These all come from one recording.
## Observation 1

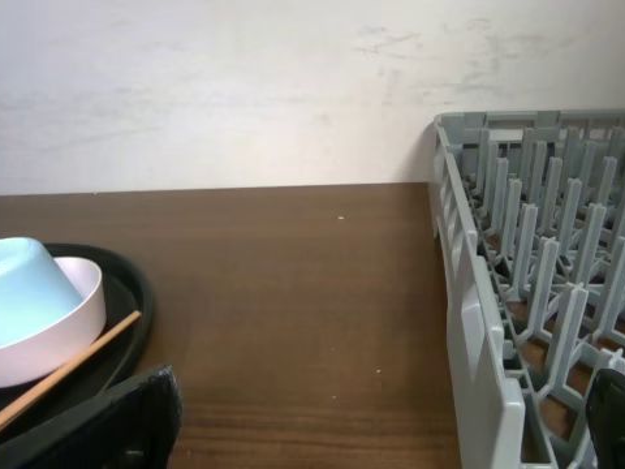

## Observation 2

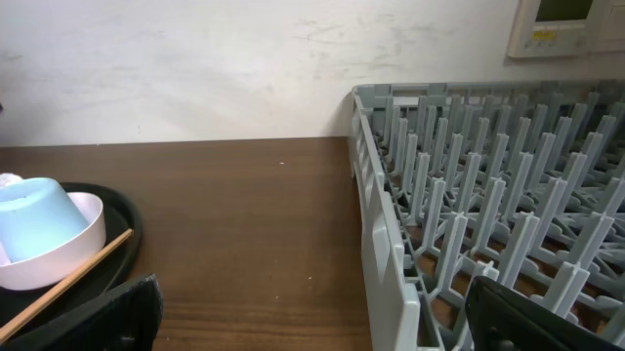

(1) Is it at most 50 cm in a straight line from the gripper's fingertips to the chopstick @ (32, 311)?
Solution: yes
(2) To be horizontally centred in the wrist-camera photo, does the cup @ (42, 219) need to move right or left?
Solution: right
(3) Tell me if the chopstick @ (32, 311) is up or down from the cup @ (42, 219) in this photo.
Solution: down
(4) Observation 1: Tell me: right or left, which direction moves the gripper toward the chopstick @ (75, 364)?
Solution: left
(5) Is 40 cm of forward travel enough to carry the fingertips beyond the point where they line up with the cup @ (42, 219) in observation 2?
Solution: yes
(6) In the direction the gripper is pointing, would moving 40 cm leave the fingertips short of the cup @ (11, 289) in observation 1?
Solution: no
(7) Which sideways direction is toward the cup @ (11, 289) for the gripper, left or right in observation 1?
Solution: left
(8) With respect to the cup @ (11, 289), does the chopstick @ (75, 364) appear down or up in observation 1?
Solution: down
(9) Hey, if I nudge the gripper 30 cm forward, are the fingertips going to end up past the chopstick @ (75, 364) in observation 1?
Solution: yes
